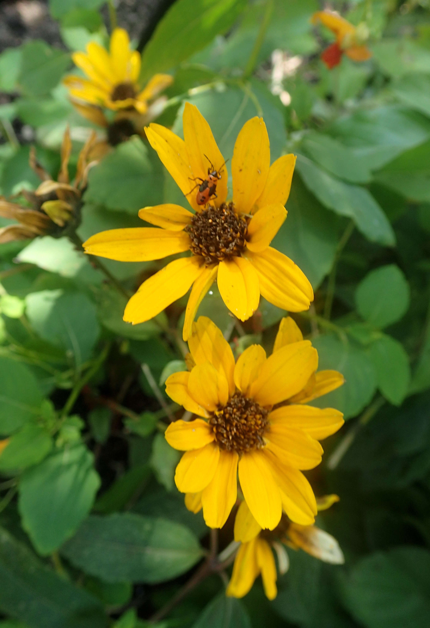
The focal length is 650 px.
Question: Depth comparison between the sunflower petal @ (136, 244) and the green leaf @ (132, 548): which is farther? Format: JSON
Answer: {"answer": "green leaf"}

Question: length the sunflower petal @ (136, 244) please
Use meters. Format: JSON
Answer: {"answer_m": 0.028}

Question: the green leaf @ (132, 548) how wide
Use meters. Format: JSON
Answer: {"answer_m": 0.026}

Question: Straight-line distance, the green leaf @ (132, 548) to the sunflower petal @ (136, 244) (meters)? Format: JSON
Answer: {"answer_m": 0.133}

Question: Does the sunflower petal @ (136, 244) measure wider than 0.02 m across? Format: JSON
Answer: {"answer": false}

